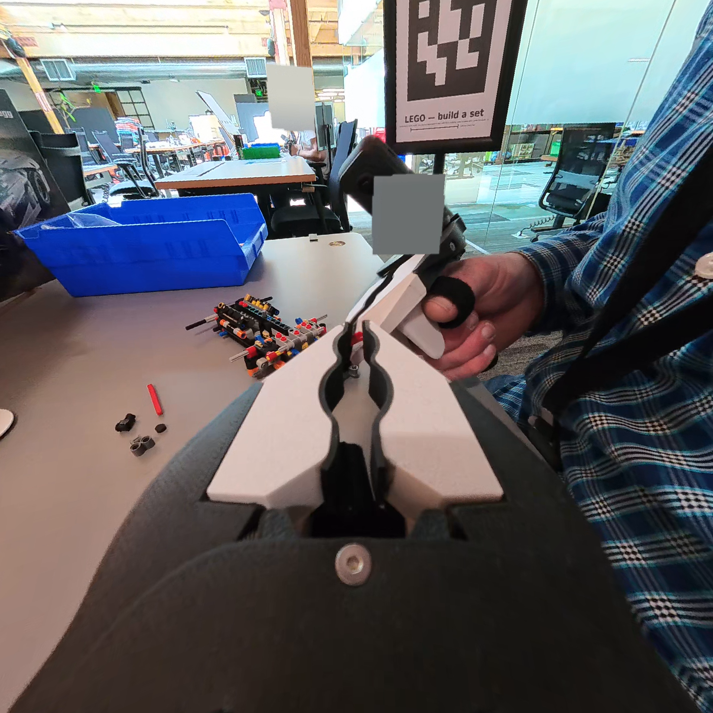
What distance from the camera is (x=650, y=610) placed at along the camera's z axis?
14.1cm

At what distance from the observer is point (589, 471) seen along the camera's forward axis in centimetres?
18.1

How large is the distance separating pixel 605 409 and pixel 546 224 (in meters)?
3.702

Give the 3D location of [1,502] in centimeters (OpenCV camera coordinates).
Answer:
(-24.4, 10.1, 20.6)

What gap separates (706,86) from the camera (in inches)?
5.47

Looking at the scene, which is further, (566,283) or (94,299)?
(94,299)

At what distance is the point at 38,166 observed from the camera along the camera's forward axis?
1.640ft

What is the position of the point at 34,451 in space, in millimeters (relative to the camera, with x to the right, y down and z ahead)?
(-257, 76, 239)

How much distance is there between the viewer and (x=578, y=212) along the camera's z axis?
2297mm

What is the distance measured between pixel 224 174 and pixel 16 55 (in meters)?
6.701

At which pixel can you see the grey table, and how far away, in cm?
(77,366), 32.6 cm

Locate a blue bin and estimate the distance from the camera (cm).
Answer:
(146, 243), 42.3 cm

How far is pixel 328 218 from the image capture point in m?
2.003

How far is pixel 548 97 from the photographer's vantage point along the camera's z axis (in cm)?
241.0

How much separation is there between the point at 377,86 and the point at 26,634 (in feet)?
19.467

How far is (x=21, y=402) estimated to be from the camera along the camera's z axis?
28.4 centimetres

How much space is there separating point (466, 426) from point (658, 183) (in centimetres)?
17.7

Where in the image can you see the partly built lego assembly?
(266,332)

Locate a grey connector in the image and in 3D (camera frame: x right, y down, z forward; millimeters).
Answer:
[142,444], at (-166, 68, 232)

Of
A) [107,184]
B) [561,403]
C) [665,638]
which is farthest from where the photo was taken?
[107,184]

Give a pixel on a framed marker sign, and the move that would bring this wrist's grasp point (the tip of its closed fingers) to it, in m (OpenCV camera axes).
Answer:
(451, 69), offset (0.179, -0.525, 0.412)

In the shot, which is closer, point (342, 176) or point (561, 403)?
point (561, 403)
